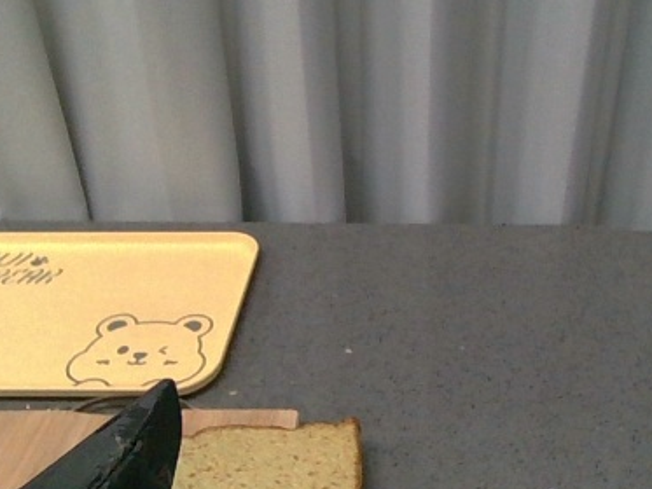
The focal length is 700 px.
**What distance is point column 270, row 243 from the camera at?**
~722 mm

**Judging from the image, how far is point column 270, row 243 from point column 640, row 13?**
~426 mm

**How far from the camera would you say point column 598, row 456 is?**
~444 mm

